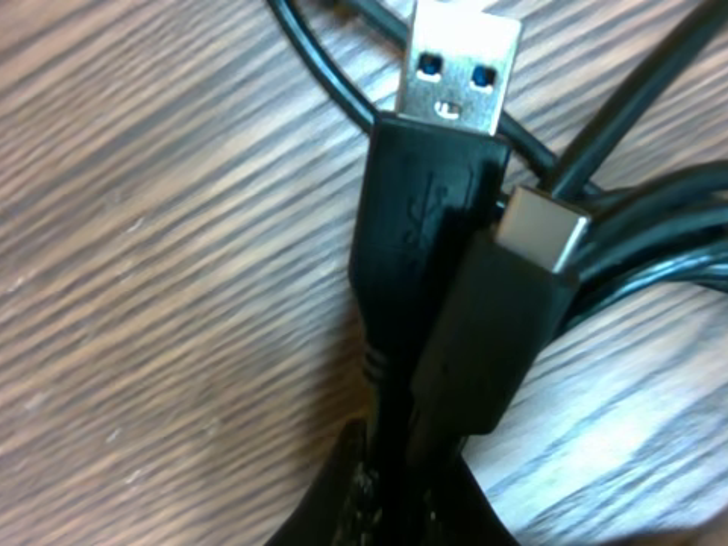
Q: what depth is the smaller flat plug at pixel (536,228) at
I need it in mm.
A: About 59 mm.
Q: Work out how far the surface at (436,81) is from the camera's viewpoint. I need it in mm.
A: Estimated at 64 mm.
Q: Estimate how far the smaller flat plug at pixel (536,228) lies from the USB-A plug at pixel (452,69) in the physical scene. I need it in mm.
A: Just about 24 mm.
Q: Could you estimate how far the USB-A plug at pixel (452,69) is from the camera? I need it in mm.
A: 64 mm, roughly.
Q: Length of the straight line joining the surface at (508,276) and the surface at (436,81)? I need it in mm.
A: It's about 27 mm.
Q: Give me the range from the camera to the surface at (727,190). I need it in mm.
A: Its depth is about 87 mm.
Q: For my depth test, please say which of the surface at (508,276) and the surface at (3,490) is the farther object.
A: The surface at (3,490), I'd say.
